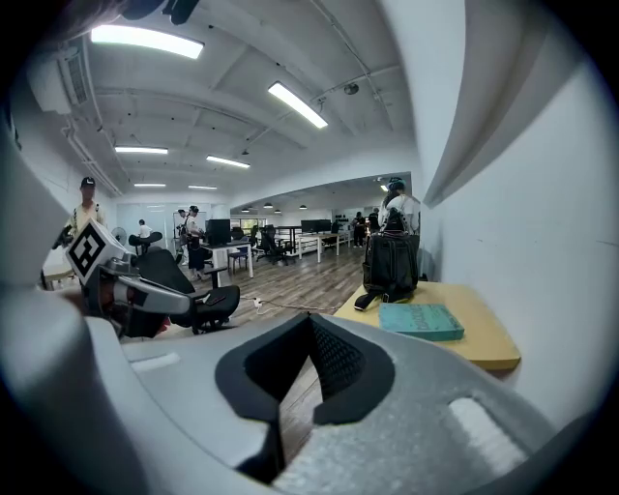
distance from camera to pixel (232, 135)?
A) 10.4 ft
B) 20.7 ft
Answer:
A
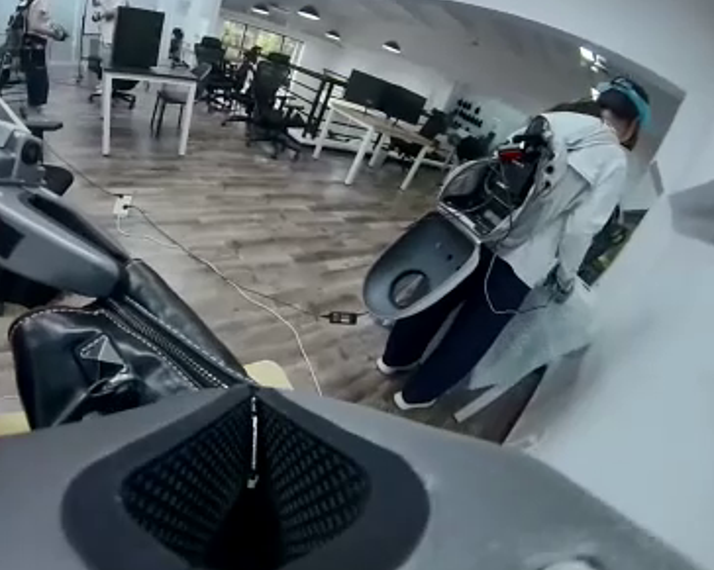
distance from camera to pixel (287, 132)?
A) 5.7 ft
B) 10.7 ft
Answer:
B
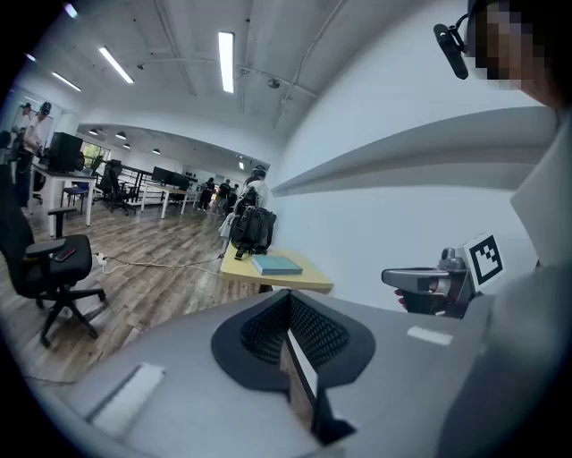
distance from camera to pixel (263, 155)?
A) 20.3 ft
B) 10.3 ft
Answer:
B
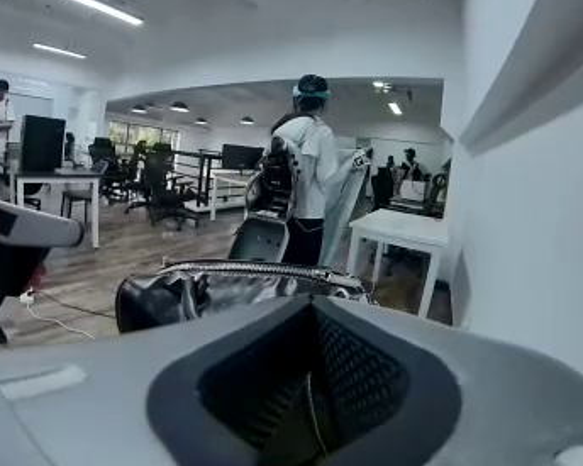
distance from camera to pixel (256, 11)?
A) 9.2 ft
B) 84.3 ft
C) 19.3 ft
D) 40.3 ft
Answer:
A
